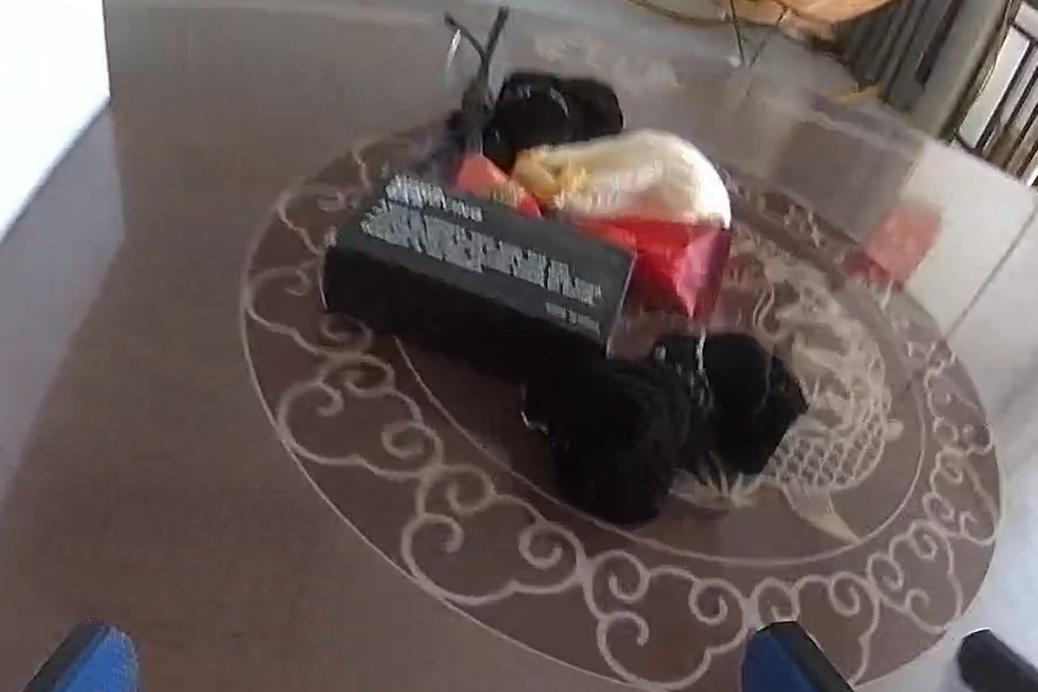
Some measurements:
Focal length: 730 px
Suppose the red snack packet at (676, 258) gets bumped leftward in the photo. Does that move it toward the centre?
yes
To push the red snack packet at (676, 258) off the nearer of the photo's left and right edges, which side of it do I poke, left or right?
left
